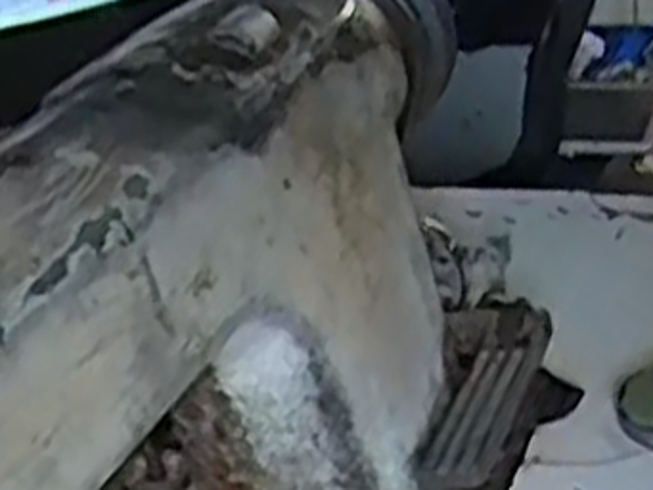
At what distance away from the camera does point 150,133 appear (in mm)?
405

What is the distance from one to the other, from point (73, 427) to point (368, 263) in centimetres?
18.9

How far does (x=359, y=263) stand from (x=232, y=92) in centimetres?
9.9

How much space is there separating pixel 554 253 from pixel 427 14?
0.729 ft

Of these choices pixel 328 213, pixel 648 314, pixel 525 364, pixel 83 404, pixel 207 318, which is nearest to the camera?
pixel 83 404

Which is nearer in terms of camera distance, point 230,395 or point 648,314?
point 230,395

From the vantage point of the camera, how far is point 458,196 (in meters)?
0.802

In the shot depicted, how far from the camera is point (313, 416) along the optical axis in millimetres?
496

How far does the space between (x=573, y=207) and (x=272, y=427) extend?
0.326 meters

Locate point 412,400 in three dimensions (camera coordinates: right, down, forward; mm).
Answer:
(35, 64, 554)

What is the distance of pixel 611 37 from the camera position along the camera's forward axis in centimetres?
269.6

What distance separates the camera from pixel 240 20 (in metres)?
0.463

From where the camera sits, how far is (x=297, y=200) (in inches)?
18.22

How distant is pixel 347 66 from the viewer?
0.503 m

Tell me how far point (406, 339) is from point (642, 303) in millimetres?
214

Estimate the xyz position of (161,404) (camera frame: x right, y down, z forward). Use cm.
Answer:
(-4.6, 4.5, 38.8)

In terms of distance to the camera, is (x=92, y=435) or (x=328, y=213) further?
(x=328, y=213)

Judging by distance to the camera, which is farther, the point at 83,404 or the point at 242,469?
the point at 242,469

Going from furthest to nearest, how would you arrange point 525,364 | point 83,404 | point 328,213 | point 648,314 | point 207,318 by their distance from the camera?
point 648,314 > point 525,364 > point 328,213 > point 207,318 > point 83,404

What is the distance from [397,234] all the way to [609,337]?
22.9 cm

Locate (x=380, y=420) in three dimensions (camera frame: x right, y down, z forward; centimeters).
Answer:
(2.0, 6.7, 51.9)

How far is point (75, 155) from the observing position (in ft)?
1.277

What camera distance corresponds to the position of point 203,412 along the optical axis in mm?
494
